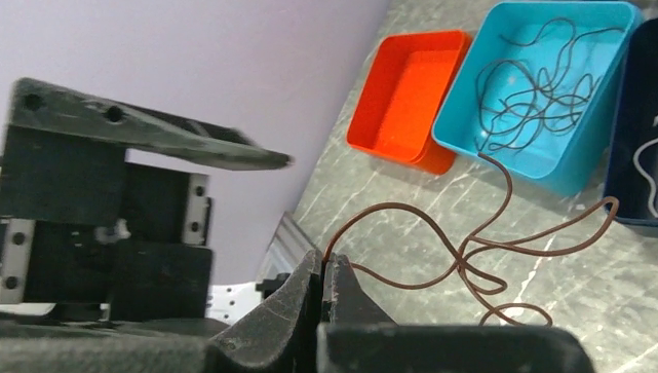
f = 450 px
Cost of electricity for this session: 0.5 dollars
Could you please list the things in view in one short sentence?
There are brown cables, a white cable, an orange bin, a turquoise bin, a dark blue bin and a black gripper.
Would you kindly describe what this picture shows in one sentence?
A black gripper holds a looped brown cable near orange, turquoise and dark blue bins on a grey marbled surface.
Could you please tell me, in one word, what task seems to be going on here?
Sorting
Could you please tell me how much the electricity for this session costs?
The electricity for this session costs 0.5 dollars.
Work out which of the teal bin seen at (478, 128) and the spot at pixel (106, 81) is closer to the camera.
The teal bin seen at (478, 128).
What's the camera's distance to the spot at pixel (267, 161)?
189 millimetres.
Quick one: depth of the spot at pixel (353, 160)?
783 millimetres.
